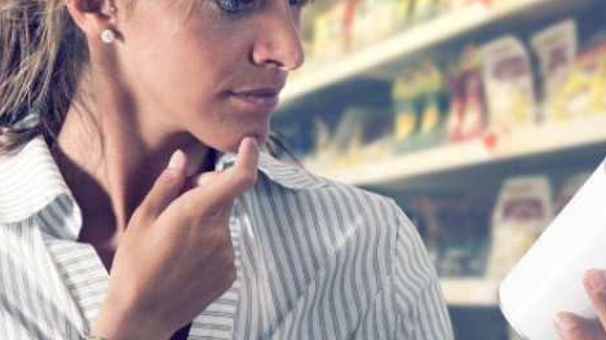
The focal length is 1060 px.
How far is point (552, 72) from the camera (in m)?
2.393
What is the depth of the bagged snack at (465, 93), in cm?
264.3
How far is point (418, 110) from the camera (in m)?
2.803
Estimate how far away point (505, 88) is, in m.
2.484
